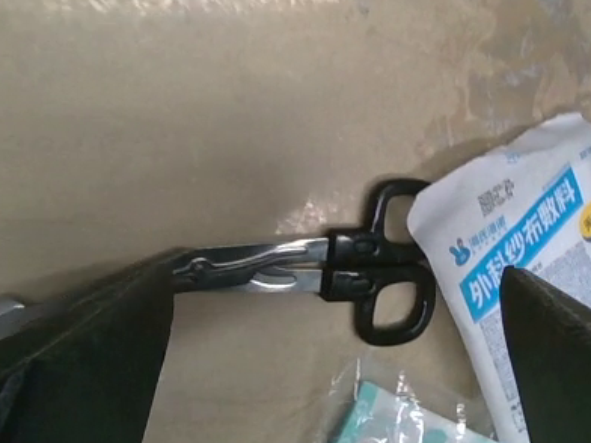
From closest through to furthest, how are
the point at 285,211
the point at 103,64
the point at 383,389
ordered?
the point at 103,64 < the point at 285,211 < the point at 383,389

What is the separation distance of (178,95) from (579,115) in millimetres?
163

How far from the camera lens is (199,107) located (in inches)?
6.94

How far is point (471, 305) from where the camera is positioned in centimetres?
20.6

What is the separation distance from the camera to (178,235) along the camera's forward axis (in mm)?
182

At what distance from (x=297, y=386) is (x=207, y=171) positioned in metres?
0.08

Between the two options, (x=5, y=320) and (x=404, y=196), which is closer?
(x=5, y=320)

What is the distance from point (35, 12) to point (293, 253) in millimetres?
100

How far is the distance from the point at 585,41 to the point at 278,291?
0.548 feet

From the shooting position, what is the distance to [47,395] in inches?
3.74

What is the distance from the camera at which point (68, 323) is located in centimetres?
11.0

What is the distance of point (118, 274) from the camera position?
0.18 meters

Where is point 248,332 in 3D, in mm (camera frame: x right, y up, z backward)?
(-15, -36, -197)

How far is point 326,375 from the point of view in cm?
21.2

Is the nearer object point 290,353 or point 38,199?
point 38,199

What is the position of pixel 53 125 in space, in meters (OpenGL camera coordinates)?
(-0.064, 0.026, -0.162)

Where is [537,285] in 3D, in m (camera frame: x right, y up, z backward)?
(0.052, -0.014, -0.121)

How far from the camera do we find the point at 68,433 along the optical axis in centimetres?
10.2

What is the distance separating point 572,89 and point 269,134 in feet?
0.45

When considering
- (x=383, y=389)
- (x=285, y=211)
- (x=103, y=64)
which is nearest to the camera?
(x=103, y=64)

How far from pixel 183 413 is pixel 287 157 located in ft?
0.29

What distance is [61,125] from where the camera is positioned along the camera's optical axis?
163 millimetres

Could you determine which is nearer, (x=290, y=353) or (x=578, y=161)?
(x=290, y=353)
